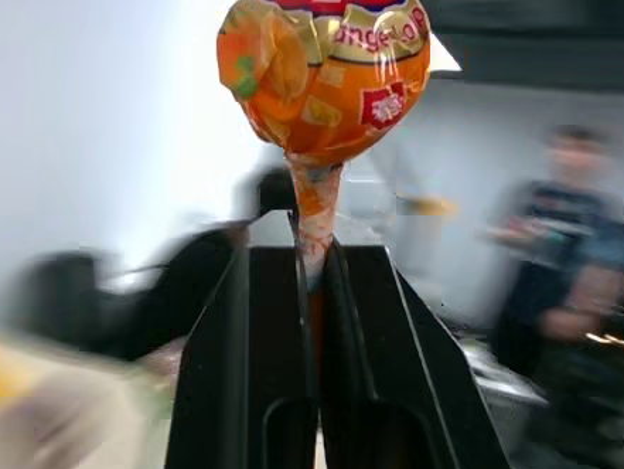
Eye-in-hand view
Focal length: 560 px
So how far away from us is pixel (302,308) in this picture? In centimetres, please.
6.9 centimeters.

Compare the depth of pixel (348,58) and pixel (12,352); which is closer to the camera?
Pixel (348,58).

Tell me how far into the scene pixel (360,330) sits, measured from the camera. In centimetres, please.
6.7 centimeters.

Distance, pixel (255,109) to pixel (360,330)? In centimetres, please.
3.6 centimeters.

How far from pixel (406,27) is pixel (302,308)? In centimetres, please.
4.6 centimeters.

